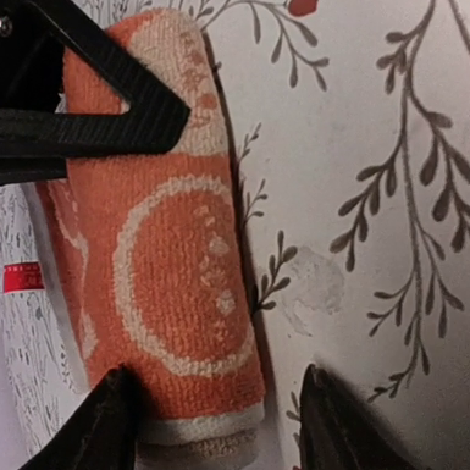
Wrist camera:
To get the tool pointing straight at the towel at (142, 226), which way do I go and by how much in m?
0.020 to the left, 0.030 up
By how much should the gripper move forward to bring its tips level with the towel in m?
0.028
